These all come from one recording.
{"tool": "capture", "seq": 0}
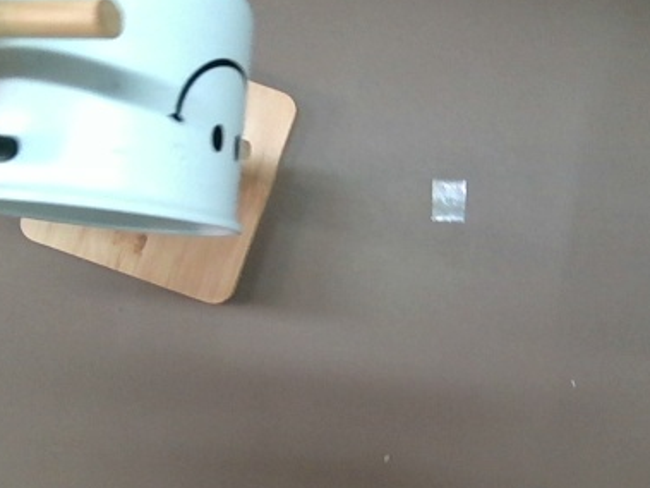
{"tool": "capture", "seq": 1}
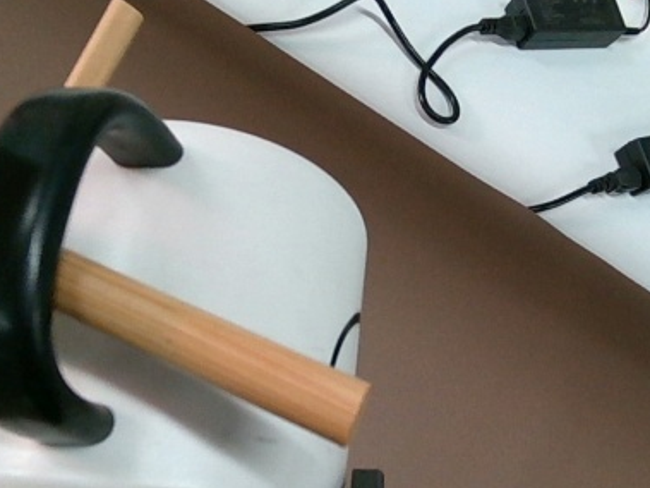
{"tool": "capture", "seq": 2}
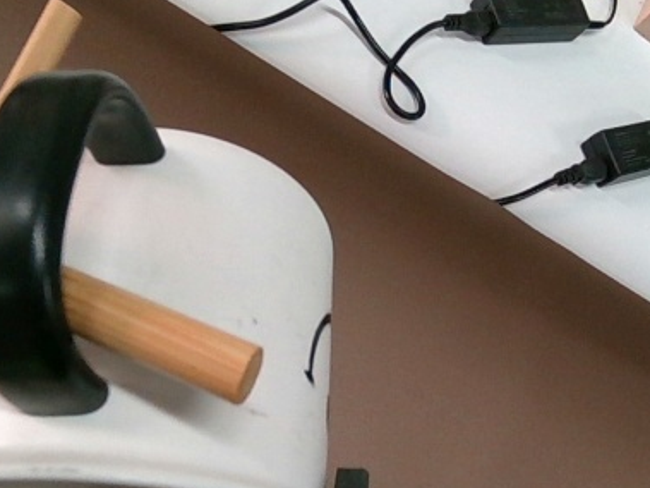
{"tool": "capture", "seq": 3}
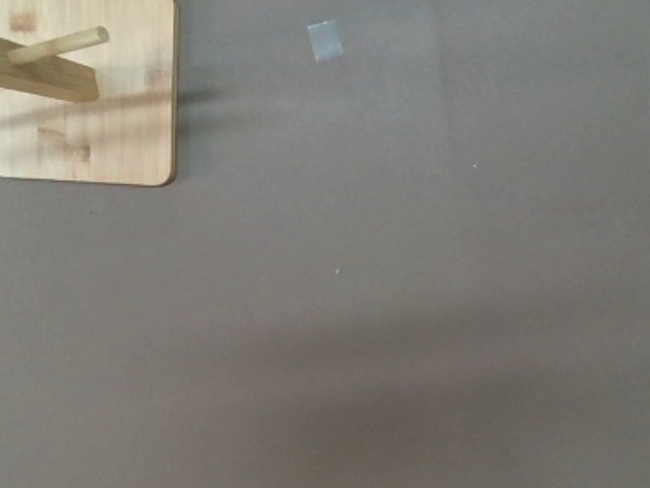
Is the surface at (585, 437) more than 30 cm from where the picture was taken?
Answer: yes
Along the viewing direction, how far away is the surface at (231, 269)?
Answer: Roughly 58.4 cm.
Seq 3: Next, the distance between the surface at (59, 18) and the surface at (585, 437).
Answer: Somewhere around 57.3 cm.
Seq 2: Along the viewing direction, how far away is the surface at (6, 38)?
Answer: The camera is 45.6 cm from the surface at (6, 38).
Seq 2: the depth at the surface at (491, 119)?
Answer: Around 57.3 cm.
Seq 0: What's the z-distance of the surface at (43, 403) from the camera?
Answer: I'd estimate 49.1 cm.
